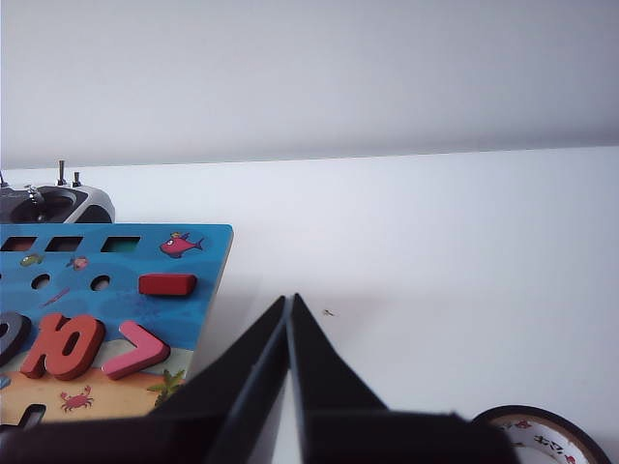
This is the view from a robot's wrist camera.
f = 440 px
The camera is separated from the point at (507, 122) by 0.524 m.
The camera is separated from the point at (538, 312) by 0.291 m.
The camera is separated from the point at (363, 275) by 0.346 m.
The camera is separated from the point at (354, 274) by 0.350 m.
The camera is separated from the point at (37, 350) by 0.252 m.
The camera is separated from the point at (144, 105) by 0.574 m.
